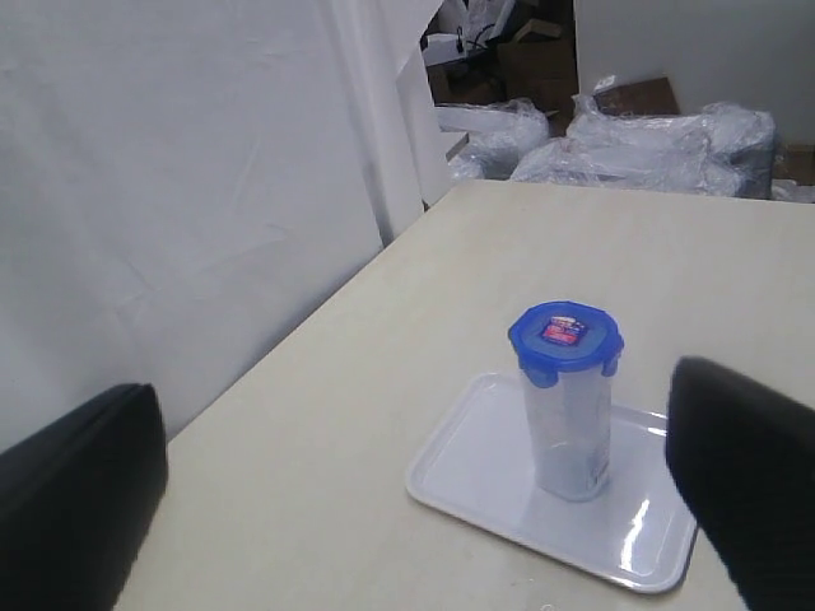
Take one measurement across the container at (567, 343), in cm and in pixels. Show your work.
Actual span: about 18.5 cm
Edges: (559, 301), (595, 495)
Span in the image = sqrt((595 - 559)^2 + (495 - 301)^2) = 197 px
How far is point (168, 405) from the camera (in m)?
0.781
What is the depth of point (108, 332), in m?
0.699
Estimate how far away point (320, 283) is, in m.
0.986
